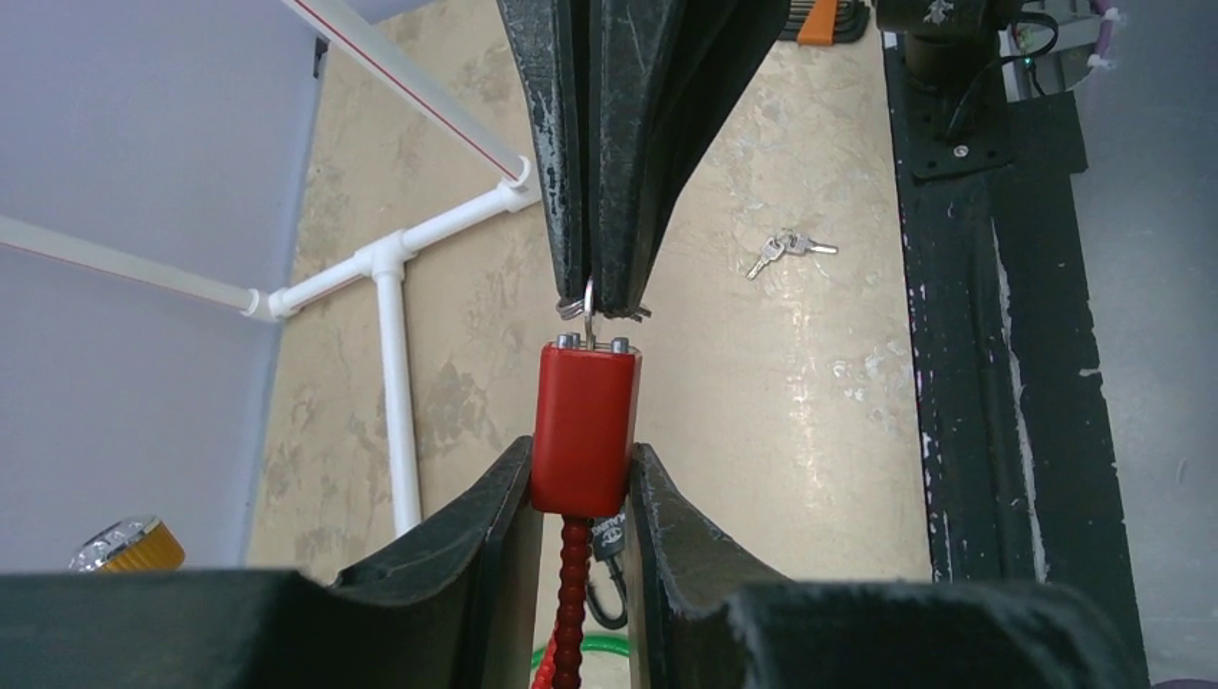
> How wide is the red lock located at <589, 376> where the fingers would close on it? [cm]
1.7cm or so.
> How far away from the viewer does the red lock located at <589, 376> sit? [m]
I'd estimate 0.110m.
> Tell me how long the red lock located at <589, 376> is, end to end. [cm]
Around 3.0cm long.
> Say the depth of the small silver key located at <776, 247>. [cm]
Its depth is about 52.3cm.
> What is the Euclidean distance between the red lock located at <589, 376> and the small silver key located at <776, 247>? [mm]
That's roughly 444mm.
